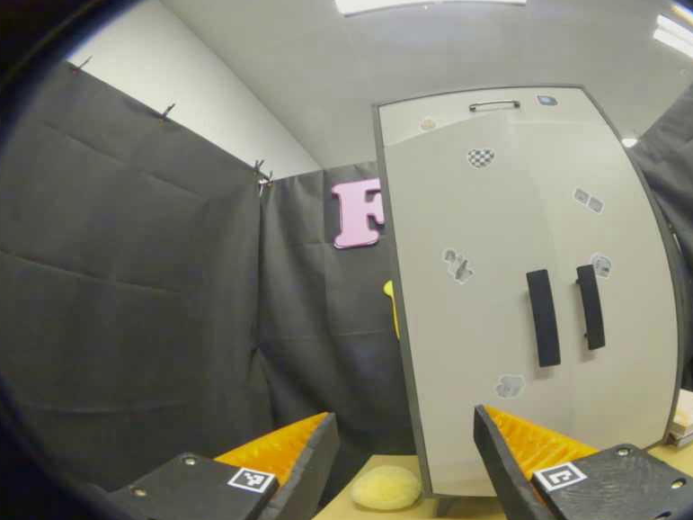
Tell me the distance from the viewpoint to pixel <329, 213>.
129.9 cm.
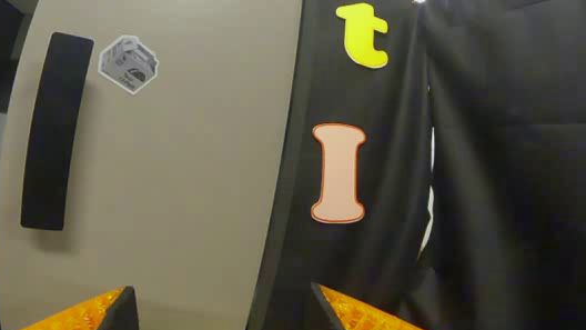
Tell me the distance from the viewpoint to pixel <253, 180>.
37.0 cm.
